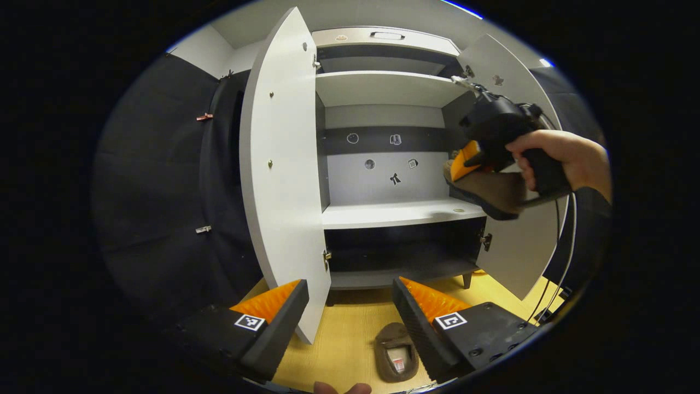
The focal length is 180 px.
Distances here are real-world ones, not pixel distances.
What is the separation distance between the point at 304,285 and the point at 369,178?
56.1cm

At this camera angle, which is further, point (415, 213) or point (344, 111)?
point (344, 111)

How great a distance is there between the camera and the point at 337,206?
1.962ft

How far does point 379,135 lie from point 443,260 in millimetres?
554

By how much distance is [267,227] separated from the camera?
0.532ft

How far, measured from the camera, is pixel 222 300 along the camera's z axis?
66.2 centimetres

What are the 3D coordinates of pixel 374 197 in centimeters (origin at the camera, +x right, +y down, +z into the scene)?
(9.4, -0.6, 66.8)

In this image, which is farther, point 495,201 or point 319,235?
point 319,235

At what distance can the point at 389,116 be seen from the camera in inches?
23.99

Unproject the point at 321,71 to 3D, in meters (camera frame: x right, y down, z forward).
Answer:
(-0.104, -0.536, 0.482)

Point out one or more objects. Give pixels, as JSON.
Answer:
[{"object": "black cable", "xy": [544, 290]}]

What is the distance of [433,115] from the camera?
0.599 meters

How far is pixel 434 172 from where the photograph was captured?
25.31 inches

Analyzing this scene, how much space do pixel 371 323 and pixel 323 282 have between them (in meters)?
0.214

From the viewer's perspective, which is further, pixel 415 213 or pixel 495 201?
pixel 415 213

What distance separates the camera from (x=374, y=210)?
50.4cm

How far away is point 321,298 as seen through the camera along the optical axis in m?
0.325

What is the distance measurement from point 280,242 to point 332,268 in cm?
35.8
